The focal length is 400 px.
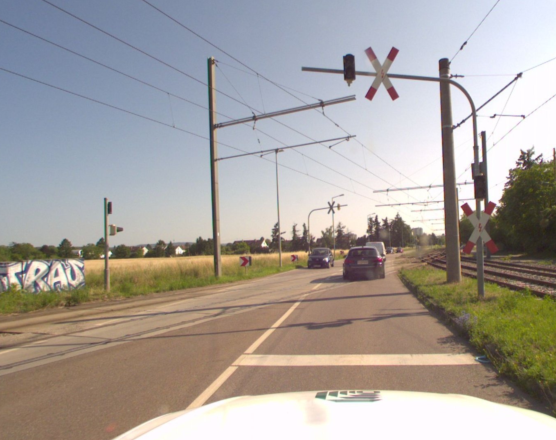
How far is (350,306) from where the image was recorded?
9.36 m

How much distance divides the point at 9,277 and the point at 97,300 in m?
2.64

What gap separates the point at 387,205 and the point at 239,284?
1056 inches

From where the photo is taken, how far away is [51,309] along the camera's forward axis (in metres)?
11.8

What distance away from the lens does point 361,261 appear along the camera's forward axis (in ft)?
52.8

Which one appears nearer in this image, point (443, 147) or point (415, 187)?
point (443, 147)

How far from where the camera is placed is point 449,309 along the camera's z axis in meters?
7.32

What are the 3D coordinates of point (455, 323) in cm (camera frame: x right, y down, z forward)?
(309, 176, 638)

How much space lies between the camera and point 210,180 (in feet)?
65.2

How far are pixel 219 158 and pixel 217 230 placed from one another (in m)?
3.44

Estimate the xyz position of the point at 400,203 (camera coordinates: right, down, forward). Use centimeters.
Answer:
(1282, -169, 3961)

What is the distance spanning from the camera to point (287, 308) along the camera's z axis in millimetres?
9455

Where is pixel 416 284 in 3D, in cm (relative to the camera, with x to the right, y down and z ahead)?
(448, 202, 1206)

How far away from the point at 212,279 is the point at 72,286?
6.03m

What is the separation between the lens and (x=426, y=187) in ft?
127

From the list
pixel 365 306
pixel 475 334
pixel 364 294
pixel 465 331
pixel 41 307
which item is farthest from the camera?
pixel 41 307

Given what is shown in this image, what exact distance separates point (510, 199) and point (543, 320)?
41572mm

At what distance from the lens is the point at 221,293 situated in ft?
45.3

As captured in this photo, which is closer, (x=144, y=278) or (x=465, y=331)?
(x=465, y=331)

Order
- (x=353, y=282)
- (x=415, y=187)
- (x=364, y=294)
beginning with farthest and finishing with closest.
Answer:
(x=415, y=187) > (x=353, y=282) > (x=364, y=294)

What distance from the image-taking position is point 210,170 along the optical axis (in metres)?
19.9

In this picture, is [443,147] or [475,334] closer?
[475,334]

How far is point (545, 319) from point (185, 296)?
1052cm
